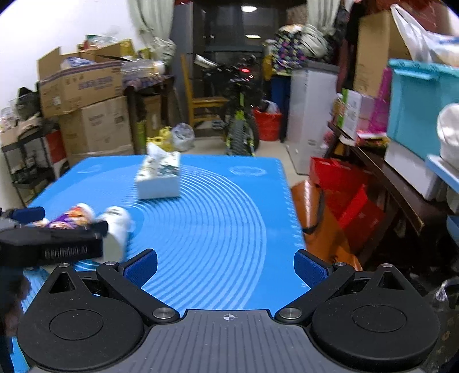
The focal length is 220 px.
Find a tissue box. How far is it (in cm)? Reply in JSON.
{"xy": [158, 176], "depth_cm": 40.9}
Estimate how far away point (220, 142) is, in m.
2.130
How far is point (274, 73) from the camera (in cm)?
172.4
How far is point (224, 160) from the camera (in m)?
0.596
